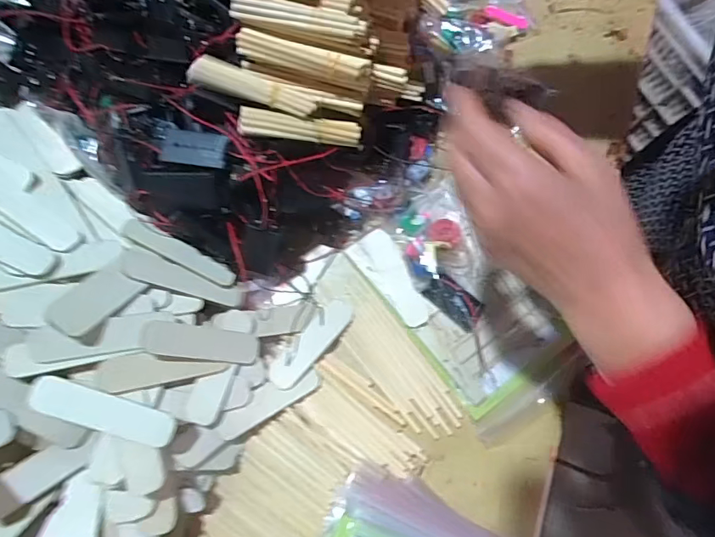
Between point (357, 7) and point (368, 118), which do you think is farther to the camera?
point (368, 118)

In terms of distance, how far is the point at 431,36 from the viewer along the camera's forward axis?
53.9 centimetres

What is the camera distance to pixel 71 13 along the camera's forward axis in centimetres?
49.1

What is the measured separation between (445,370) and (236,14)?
366 mm

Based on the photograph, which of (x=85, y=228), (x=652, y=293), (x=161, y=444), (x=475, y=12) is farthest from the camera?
(x=475, y=12)

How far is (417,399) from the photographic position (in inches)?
19.21

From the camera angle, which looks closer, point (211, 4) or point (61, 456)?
point (61, 456)

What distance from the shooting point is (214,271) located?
1.548 feet

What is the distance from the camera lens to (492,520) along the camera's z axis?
1.531 ft

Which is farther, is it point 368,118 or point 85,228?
point 368,118

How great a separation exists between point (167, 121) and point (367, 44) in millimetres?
189

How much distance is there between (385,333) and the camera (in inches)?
19.73

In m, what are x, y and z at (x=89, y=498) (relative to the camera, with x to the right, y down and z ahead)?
(-0.209, 0.179, 0.392)

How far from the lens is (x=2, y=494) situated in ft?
1.215

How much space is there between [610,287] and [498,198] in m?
0.075

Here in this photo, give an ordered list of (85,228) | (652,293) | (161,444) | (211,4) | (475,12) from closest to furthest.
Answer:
(652,293) < (161,444) < (85,228) < (211,4) < (475,12)

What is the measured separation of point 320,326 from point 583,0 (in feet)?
1.579

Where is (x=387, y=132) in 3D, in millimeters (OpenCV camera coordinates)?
(31, -138, 511)

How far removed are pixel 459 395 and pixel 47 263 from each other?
380 millimetres

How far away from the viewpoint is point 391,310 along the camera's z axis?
0.503 m

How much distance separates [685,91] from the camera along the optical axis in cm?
74.1

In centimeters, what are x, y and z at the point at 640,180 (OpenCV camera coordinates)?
(32.2, -10.0, 57.1)

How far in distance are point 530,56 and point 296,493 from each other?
51.8cm
